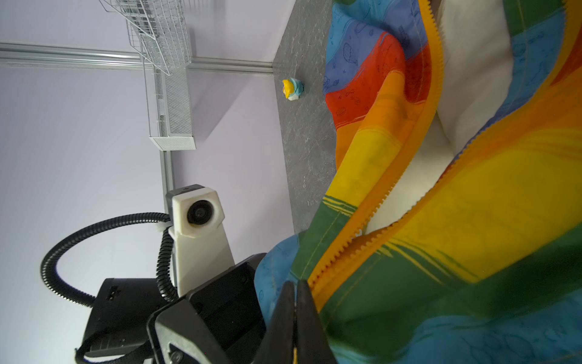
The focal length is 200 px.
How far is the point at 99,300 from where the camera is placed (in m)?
0.162

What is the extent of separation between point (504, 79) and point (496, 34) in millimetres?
31

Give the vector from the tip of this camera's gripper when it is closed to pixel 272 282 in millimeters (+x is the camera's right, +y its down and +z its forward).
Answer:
(-11, 6, 20)

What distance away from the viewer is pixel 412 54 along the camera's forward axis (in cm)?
18.9

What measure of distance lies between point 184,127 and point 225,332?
1.717 feet

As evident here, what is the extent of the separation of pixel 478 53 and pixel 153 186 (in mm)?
750

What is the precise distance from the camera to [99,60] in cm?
60.7

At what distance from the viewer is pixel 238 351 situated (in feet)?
0.403

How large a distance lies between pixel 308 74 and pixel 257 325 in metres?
0.489

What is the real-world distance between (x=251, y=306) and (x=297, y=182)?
49.2 centimetres

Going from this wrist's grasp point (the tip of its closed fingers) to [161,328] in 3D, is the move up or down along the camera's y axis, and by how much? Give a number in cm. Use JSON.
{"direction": "down", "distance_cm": 2.8}

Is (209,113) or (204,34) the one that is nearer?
(204,34)

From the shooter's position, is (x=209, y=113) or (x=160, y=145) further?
(x=209, y=113)

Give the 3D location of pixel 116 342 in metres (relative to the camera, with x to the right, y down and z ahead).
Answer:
(-0.135, 0.119, 0.155)

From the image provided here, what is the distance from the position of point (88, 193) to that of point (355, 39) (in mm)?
764

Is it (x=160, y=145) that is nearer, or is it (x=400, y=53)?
(x=400, y=53)

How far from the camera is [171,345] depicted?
0.110 m

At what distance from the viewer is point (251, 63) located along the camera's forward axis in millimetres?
747

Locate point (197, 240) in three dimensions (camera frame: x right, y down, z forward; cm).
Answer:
(-6.6, 4.1, 13.8)

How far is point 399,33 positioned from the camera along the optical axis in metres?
0.199

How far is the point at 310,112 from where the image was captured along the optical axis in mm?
483

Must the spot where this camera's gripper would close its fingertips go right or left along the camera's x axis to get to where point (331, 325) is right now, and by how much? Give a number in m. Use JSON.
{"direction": "right", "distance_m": 0.018}

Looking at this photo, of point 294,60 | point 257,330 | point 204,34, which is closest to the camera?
point 257,330

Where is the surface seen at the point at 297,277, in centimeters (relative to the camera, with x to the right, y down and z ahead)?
(0.2, 4.7, 10.0)

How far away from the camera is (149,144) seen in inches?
25.02

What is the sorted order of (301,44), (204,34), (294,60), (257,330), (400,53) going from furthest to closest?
(204,34), (294,60), (301,44), (400,53), (257,330)

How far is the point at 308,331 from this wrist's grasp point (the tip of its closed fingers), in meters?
0.031
